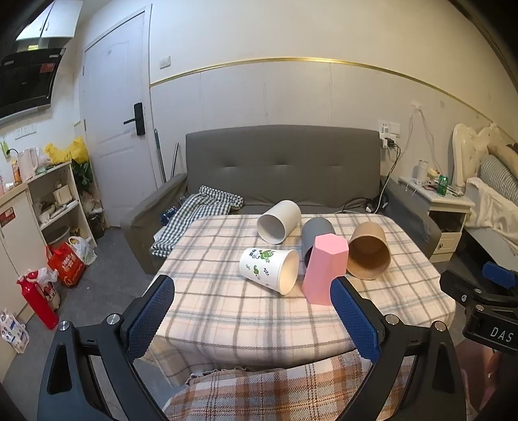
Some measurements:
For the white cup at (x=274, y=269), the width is two inches.
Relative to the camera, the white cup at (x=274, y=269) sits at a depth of eleven inches.
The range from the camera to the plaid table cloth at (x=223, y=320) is ten inches.
